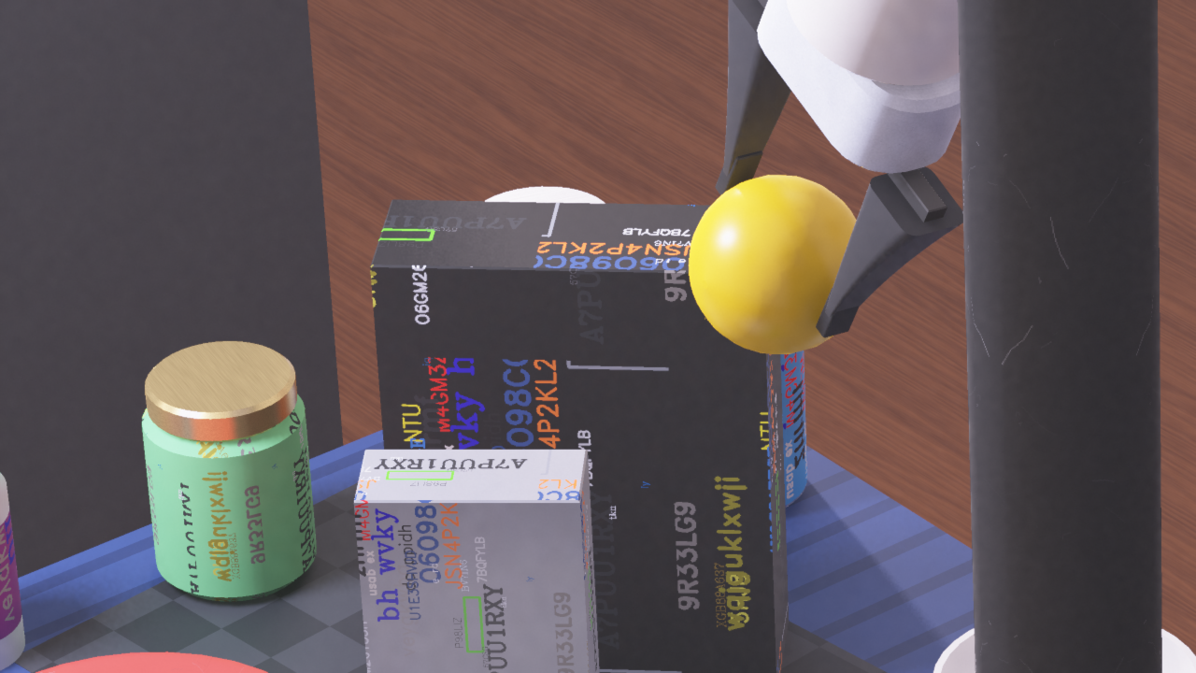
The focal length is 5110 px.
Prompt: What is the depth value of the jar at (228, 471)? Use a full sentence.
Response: The distance from the camera to the jar at (228, 471) comes out to 2.21 m.

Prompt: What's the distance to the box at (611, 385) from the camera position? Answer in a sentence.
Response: The distance between the lens and the box at (611, 385) is 2.10 m.

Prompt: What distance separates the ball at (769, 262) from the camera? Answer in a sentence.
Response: The distance between the lens and the ball at (769, 262) is 1.86 m.

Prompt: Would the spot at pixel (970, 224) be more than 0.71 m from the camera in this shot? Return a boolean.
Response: true

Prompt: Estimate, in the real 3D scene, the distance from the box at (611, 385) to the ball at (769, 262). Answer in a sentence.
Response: distance from the box at (611, 385) to the ball at (769, 262) is roughly 0.24 m

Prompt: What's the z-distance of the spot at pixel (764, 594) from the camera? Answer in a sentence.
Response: The camera sees the spot at pixel (764, 594) at a depth of 2.14 m.

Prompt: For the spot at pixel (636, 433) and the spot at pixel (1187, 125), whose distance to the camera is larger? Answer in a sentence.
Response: In this photo, of the spot at pixel (636, 433) and the spot at pixel (1187, 125), the more distant one is the spot at pixel (1187, 125).

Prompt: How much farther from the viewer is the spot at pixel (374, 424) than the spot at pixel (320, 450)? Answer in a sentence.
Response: With the spot at pixel (320, 450) set to zero depth, the spot at pixel (374, 424) sits at 1.47 m.

